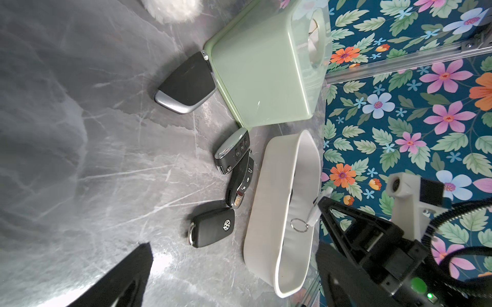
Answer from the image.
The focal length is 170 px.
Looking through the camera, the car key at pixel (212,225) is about 19.5 cm away.
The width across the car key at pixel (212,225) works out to 3.6 cm.
